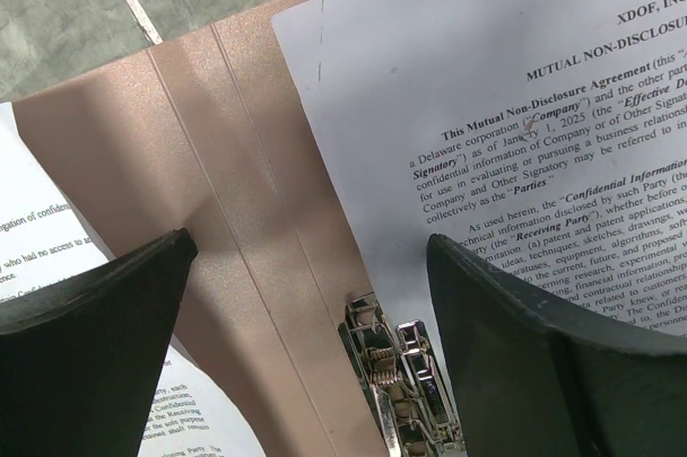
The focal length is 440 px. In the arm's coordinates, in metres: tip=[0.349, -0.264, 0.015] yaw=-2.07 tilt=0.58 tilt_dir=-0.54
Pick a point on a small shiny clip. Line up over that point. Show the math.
Small shiny clip: at (399, 378)
Going straight down, the gripper lands at: (306, 238)
Error right in the image ≈ 0.035 m
Error up in the image ≈ -0.056 m
Image right, in the arm's axes = (cos(yaw), sin(yaw)) = (cos(-2.07), sin(-2.07)) = (-0.479, -0.878)
Image up, in the arm's axes = (-sin(yaw), cos(yaw)) = (0.878, -0.479)
Move = error right * image right + error up * image up = 0.035 * (-0.479, -0.878) + (-0.056) * (0.878, -0.479) = (-0.066, -0.004) m
Target = tip + move = (0.349, -0.264) + (-0.066, -0.004) = (0.283, -0.268) m
Distance to move = sqrt((-0.066)^2 + (-0.004)^2) = 0.066 m
Lined up before the move (within 0.02 m)? 0.066 >= 0.02, so no
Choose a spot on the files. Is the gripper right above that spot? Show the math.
Files: at (450, 73)
Going straight down, the gripper lands at: (306, 238)
Error right in the image ≈ 0.044 m
Error up in the image ≈ 0.056 m
Image right, in the arm's axes = (cos(yaw), sin(yaw)) = (cos(-2.07), sin(-2.07)) = (-0.479, -0.878)
Image up, in the arm's axes = (-sin(yaw), cos(yaw)) = (0.878, -0.479)
Move = error right * image right + error up * image up = 0.044 * (-0.479, -0.878) + 0.056 * (0.878, -0.479) = (0.028, -0.065) m
Target = tip + move = (0.349, -0.264) + (0.028, -0.065) = (0.377, -0.329) m
Distance to move = sqrt(0.028^2 + (-0.065)^2) = 0.071 m
Lined up (within 0.02 m)? 0.071 >= 0.02, so no
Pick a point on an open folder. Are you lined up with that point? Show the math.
Open folder: at (224, 176)
Going straight down, the gripper lands at: (306, 238)
Error right in the image ≈ -0.026 m
Error up in the image ≈ 0.023 m
Image right, in the arm's axes = (cos(yaw), sin(yaw)) = (cos(-2.07), sin(-2.07)) = (-0.479, -0.878)
Image up, in the arm's axes = (-sin(yaw), cos(yaw)) = (0.878, -0.479)
Move = error right * image right + error up * image up = -0.026 * (-0.479, -0.878) + 0.023 * (0.878, -0.479) = (0.033, 0.012) m
Target = tip + move = (0.349, -0.264) + (0.033, 0.012) = (0.382, -0.252) m
Distance to move = sqrt(0.033^2 + 0.012^2) = 0.035 m
Lined up (within 0.02 m)? 0.035 >= 0.02, so no
